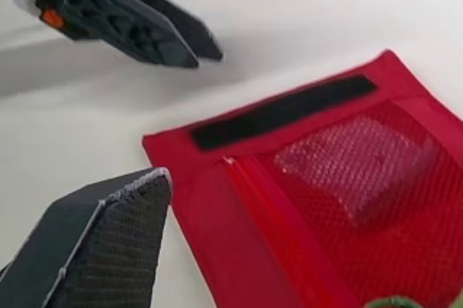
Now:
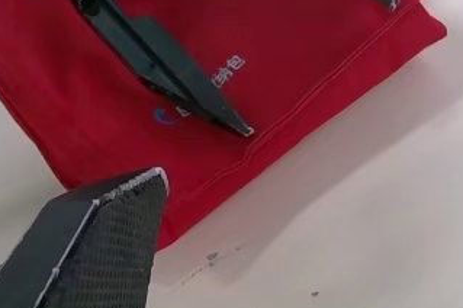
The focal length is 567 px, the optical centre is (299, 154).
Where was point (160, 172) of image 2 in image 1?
on the gripper
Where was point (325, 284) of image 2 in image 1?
out of view
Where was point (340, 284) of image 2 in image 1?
out of view
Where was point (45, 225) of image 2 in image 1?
on the gripper
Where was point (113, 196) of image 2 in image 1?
on the gripper
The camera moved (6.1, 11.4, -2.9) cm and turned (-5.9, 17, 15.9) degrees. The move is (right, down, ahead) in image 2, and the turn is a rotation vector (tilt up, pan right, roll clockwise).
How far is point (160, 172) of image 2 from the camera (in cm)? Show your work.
Match in image 1: it moves with the camera, so can't triangulate
Depth by eye ≈ 10.1 cm
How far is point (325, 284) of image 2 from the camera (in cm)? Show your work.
Match in image 1: out of view, so can't triangulate
Depth by eye ≈ 19.0 cm
